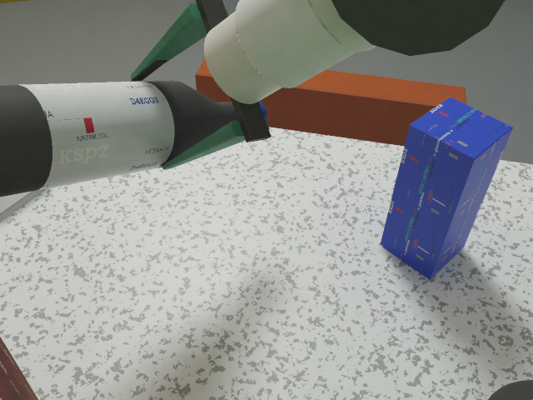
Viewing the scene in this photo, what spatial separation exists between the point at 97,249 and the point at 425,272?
379 mm

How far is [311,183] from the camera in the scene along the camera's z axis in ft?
2.385

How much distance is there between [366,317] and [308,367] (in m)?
0.086

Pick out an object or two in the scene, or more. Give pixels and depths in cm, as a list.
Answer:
- bottle (98, 130): 39.8 cm

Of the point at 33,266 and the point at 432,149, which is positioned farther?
the point at 33,266

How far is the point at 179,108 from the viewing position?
46.0 centimetres

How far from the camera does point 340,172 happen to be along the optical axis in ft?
2.442

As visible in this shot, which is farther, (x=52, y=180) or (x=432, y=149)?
(x=432, y=149)

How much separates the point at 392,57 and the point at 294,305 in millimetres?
2071

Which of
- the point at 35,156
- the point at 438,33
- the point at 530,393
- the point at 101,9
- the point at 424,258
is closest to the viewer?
the point at 438,33

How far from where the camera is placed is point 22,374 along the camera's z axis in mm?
469

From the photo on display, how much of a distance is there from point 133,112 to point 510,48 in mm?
2509

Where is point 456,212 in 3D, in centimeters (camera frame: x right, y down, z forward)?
(18.9, 1.3, 54.4)

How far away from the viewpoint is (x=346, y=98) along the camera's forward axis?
1692mm

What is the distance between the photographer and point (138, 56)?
7.941 feet

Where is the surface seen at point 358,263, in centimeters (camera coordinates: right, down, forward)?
(10.6, 7.4, 63.1)

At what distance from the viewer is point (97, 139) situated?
0.398m

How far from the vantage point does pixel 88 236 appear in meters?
0.655
